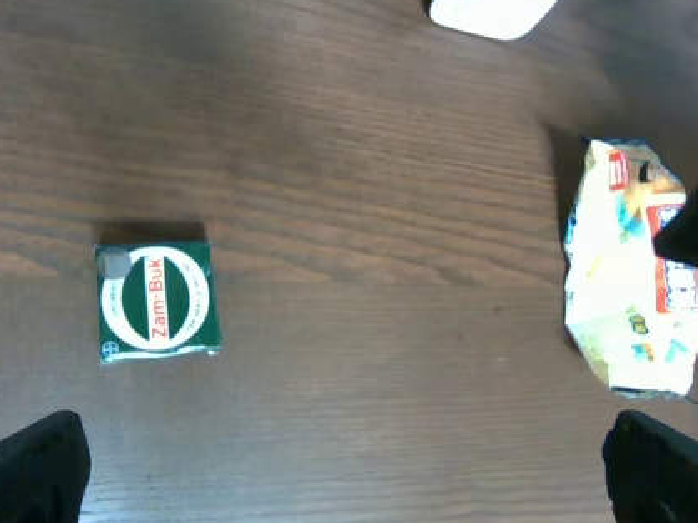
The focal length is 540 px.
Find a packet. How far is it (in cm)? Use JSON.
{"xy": [635, 293], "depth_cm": 38.7}
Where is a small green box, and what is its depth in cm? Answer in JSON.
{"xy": [157, 303], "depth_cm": 29.3}
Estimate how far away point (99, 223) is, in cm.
31.3
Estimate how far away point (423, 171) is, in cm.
39.3
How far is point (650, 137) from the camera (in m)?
0.48
